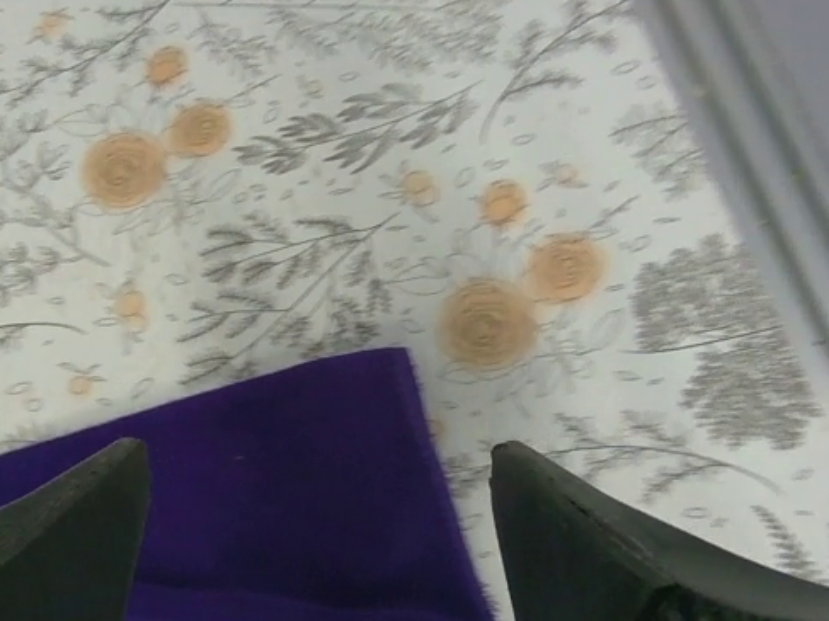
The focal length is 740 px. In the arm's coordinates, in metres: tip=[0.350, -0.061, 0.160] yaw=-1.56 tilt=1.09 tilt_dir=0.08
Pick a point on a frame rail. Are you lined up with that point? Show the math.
Frame rail: pixel (819, 325)
Going straight down, the gripper lands at: (369, 484)
Gap right in the image ≈ 0.182 m
Gap up in the image ≈ 0.064 m
Image right, in the arm's axes = (cos(yaw), sin(yaw)) = (cos(-1.56), sin(-1.56)) = (0.011, -1.000)
Image up, in the arm's axes = (-sin(yaw), cos(yaw)) = (1.000, 0.011)
Move = gap right × image right + gap up × image up = 0.182 × (0.011, -1.000) + 0.064 × (1.000, 0.011) = (0.066, -0.181) m
Target = tip + move = (0.350, -0.061) + (0.066, -0.181) = (0.416, -0.242) m
Distance to move = √(0.066² + (-0.181)²) = 0.193 m
Lined up (within 0.02 m)? 0.193 ≥ 0.02, so no
